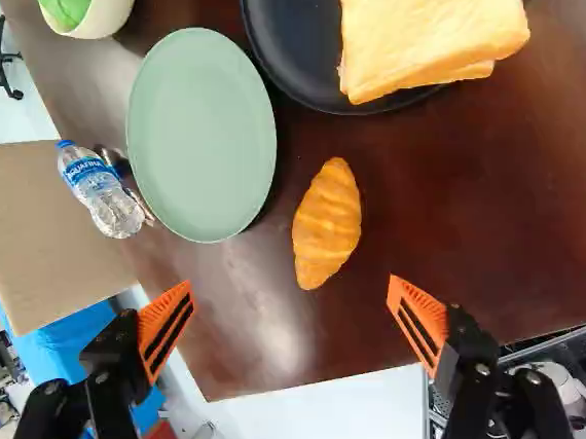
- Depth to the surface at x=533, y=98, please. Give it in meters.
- ~0.184 m.
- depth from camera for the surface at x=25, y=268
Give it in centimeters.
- ~54.5 cm.
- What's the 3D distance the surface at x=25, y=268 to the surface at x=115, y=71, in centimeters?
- ~51.0 cm.
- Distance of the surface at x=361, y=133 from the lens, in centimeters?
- ~24.4 cm.
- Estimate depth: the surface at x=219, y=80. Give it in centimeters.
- ~29.6 cm.
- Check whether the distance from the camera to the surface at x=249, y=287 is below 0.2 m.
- No.
